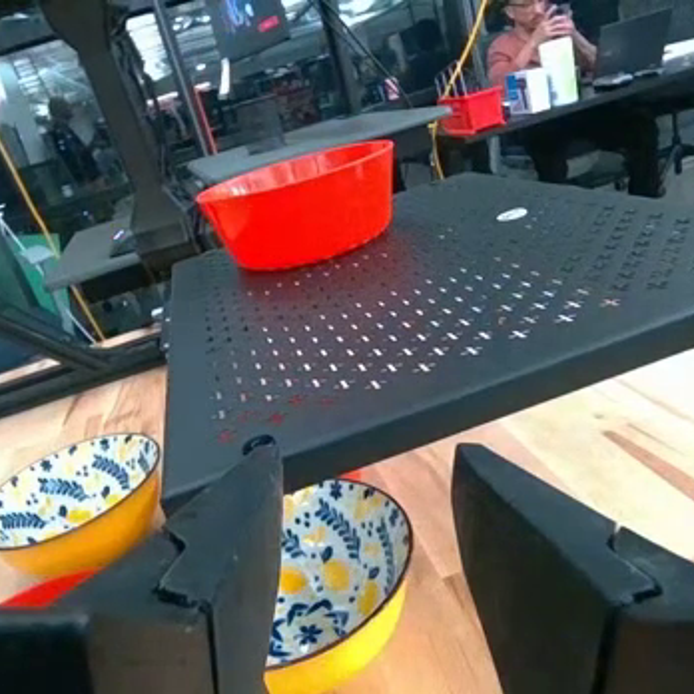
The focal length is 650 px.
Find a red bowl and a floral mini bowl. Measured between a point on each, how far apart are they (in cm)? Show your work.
Red bowl: pixel (298, 210), depth ≈ 34.7 cm
Floral mini bowl: pixel (347, 529), depth ≈ 33.1 cm
Gap across the image ≈ 16.8 cm
Depth gap = 34.7 - 33.1 = 1.6 cm
Distance = sqrt(gap across the image^2 + depth gap^2) = sqrt(16.8^2 + 1.6^2) = 16.9 cm
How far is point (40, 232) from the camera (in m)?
3.10
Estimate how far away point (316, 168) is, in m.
0.44
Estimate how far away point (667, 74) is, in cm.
218.5
